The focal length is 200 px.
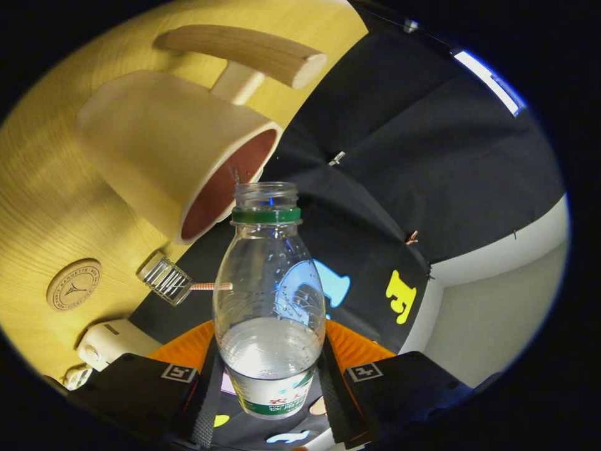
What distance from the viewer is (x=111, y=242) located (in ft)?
0.62

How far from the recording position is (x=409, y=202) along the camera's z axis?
1.05 meters

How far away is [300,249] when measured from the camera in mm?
99

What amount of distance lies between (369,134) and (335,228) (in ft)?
1.79

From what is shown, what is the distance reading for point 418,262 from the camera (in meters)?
1.26

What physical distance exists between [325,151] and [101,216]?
3.317 feet

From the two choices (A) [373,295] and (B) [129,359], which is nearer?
(B) [129,359]

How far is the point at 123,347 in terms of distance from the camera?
0.19 m

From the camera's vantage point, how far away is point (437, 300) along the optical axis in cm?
152.7

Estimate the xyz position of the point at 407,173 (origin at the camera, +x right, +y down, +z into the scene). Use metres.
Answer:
(0.569, -0.313, 0.940)

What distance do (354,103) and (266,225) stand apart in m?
0.95

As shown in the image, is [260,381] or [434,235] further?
[434,235]

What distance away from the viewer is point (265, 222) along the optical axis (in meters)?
0.09

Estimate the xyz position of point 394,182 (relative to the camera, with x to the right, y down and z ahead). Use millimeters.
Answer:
(508, -264, 1003)

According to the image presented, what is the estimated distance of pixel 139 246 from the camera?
275mm

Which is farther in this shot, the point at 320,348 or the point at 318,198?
the point at 318,198

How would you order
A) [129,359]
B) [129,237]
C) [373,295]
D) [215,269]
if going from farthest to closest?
[373,295] → [215,269] → [129,237] → [129,359]

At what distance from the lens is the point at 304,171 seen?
97.7 centimetres

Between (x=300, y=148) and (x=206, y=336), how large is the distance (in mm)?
1025

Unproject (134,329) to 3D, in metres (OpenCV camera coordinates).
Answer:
(-0.381, 0.284, 0.302)

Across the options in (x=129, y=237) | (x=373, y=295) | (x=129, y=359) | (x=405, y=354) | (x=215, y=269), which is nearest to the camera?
(x=129, y=359)

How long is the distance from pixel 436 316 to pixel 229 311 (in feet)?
7.10

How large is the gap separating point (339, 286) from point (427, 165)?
2.660 feet
